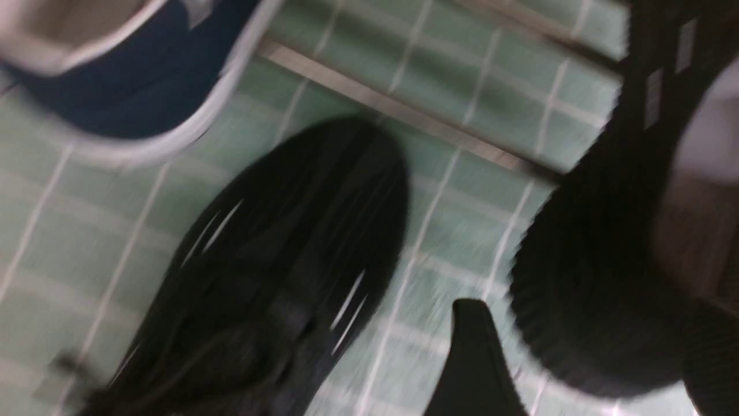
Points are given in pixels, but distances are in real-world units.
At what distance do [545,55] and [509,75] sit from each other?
27 mm

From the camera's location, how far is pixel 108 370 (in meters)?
0.27

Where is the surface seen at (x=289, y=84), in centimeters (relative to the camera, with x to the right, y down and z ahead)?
(-4.6, -7.2, 29.8)

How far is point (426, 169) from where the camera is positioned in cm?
29.3

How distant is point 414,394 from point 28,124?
0.25 metres

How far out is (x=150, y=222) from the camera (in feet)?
0.93

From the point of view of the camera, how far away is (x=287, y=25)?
30.0 centimetres

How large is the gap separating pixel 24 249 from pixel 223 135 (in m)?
0.12

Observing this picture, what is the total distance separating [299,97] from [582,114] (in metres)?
0.17

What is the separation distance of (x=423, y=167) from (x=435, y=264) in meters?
0.05

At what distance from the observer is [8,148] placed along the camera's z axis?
27.4 centimetres

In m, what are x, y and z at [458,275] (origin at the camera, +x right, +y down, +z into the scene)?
(0.049, 0.035, 0.289)

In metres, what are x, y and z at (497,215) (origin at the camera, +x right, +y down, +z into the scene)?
(0.072, 0.003, 0.296)

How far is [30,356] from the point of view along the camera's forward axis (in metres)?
0.27

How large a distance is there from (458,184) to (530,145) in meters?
0.05

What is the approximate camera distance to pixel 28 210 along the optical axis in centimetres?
27.4

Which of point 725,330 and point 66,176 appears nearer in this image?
point 725,330

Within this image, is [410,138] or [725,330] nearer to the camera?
[725,330]

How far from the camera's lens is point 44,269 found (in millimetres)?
272

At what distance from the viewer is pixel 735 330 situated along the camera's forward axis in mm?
105
